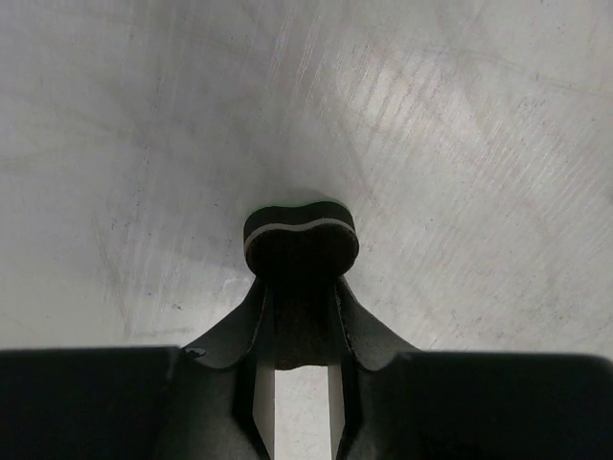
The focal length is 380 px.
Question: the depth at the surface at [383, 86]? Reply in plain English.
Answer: Along the camera's viewing axis, the surface at [383, 86] is 11.4 centimeters out.

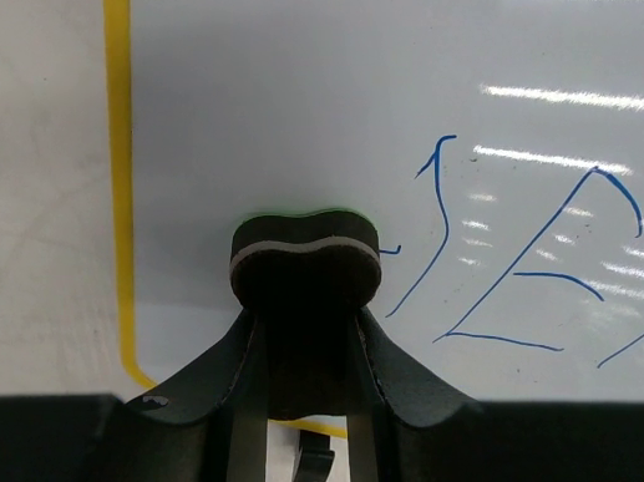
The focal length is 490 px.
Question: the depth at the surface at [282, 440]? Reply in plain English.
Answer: Along the camera's viewing axis, the surface at [282, 440] is 21.8 centimeters out.

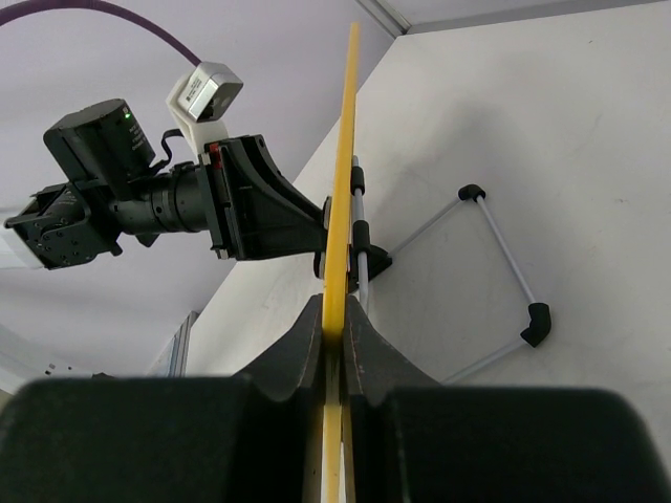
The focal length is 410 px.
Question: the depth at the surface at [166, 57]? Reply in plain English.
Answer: Along the camera's viewing axis, the surface at [166, 57] is 69.0 centimeters out.

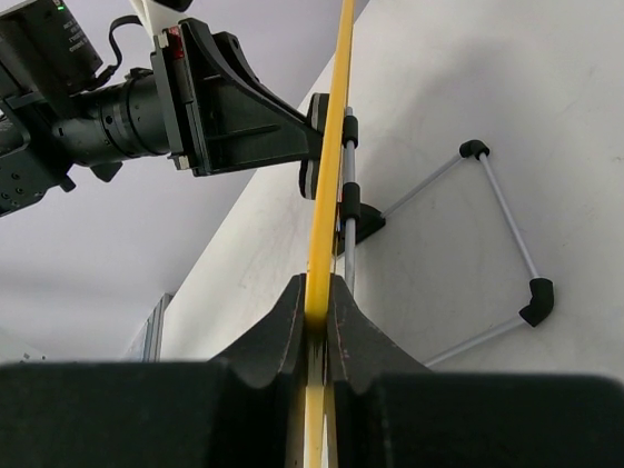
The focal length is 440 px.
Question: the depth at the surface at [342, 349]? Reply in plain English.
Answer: Along the camera's viewing axis, the surface at [342, 349] is 8.3 centimeters out.

